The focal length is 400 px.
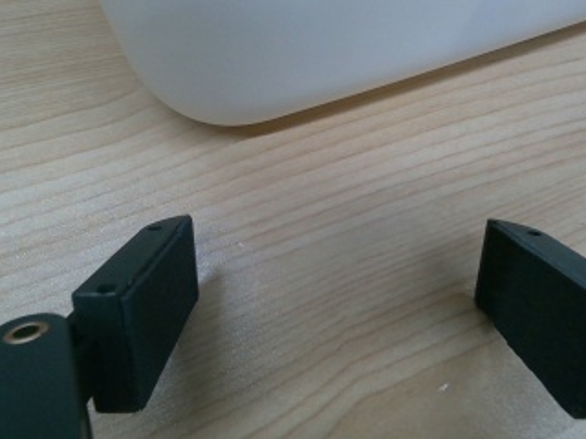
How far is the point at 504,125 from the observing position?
0.134 m

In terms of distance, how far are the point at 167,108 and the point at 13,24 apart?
0.081m

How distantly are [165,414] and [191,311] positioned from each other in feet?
0.079

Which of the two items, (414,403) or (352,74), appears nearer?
(414,403)

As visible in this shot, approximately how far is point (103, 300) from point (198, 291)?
0.151 ft

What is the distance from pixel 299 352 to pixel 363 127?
0.076 m

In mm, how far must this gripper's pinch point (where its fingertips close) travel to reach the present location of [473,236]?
41

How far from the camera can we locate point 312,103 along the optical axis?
12.5cm

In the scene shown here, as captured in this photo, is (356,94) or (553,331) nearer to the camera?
(553,331)

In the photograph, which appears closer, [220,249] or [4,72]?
[220,249]

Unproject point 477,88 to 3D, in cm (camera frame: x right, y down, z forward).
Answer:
(6.6, -4.7, 14.2)

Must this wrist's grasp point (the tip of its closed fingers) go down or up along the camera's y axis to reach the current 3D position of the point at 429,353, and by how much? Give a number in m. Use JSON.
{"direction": "down", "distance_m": 0.026}

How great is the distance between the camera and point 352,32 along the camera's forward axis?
10.6 centimetres

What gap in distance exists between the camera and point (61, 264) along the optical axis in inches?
4.34

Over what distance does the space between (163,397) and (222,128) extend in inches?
3.25

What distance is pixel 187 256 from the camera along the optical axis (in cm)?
8.8

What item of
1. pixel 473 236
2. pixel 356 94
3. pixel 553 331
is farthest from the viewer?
pixel 356 94

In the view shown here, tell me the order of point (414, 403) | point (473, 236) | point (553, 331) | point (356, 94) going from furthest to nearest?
1. point (356, 94)
2. point (473, 236)
3. point (414, 403)
4. point (553, 331)

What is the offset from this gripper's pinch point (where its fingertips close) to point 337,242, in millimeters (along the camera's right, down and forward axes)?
(2, -1, 0)

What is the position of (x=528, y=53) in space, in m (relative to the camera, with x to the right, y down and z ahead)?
(0.091, -0.064, 0.151)

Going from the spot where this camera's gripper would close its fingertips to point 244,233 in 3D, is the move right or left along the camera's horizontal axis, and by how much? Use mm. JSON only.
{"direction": "left", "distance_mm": 25}

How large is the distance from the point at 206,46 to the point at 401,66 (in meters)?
0.063

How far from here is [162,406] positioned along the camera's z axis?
0.094 m

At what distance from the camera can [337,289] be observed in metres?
0.107

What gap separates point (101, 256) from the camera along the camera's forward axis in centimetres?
11.1

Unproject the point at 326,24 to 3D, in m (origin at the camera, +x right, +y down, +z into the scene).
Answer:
(0.009, -0.050, 0.101)

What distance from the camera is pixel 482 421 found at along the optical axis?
91 millimetres
